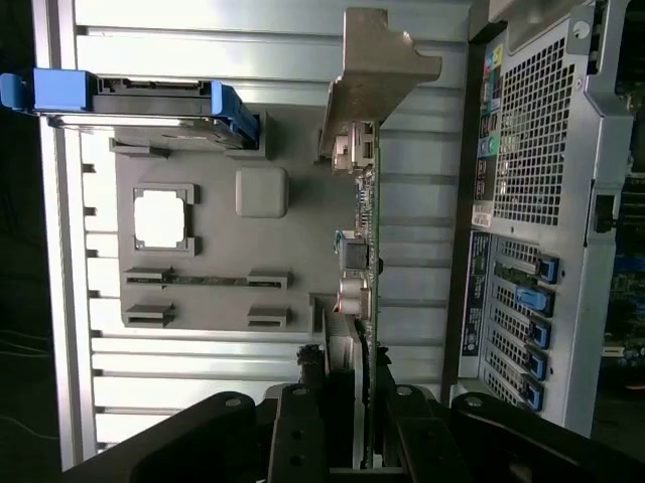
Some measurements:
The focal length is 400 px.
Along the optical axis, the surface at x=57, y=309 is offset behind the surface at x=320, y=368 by 25.3 cm.
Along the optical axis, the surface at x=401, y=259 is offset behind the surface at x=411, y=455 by 30.0 cm.
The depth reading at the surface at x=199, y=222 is 36.5 cm.
